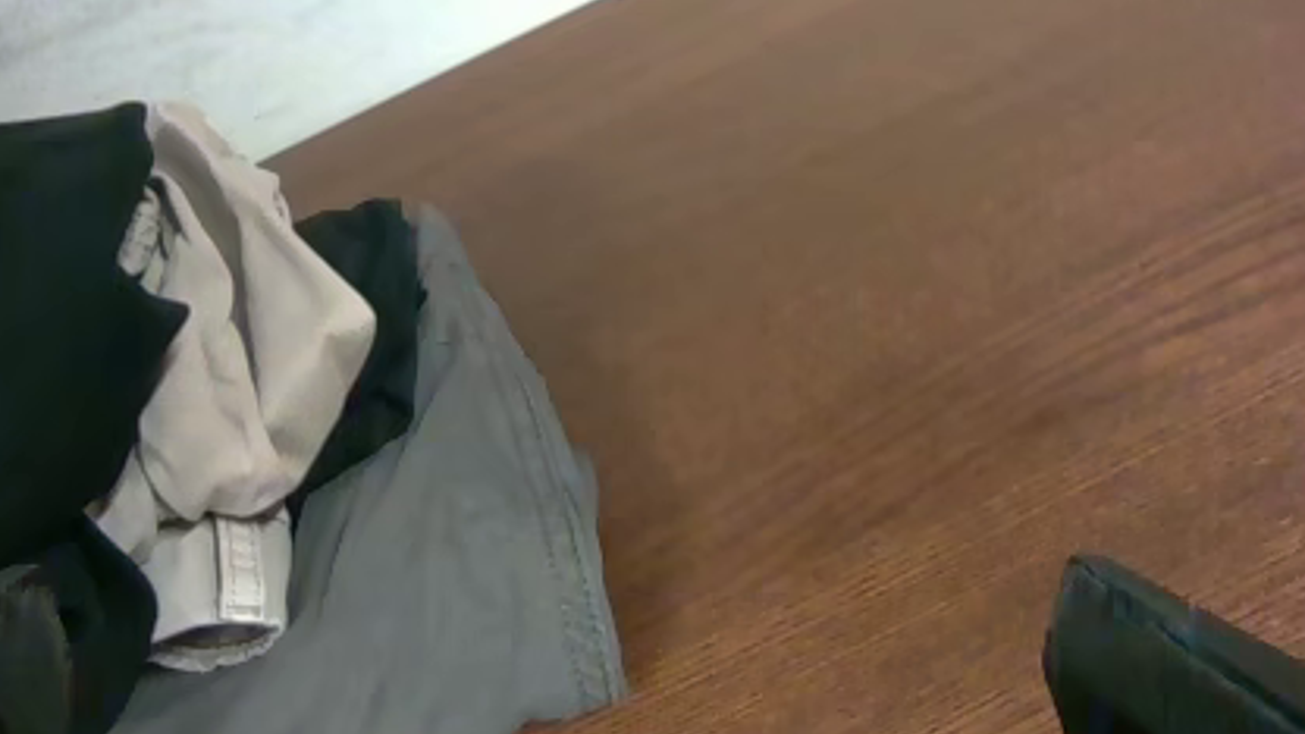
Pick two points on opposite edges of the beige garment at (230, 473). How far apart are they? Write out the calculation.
Real size: about 13.2 cm
Edges: (215, 667), (256, 167)
Apparent size = sqrt((256 - 215)^2 + (667 - 167)^2) = 502 px
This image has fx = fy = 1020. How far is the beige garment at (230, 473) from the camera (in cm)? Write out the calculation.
Depth = focal length * real size / apparent size = 1020 * 13.2 / 502 = 26.8 cm
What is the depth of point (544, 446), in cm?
29.0
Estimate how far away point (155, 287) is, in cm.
24.9
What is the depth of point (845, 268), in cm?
36.1
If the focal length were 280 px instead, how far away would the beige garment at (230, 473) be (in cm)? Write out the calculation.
Depth = focal length * real size / apparent size = 280 * 13.2 / 502 = 7.4 cm
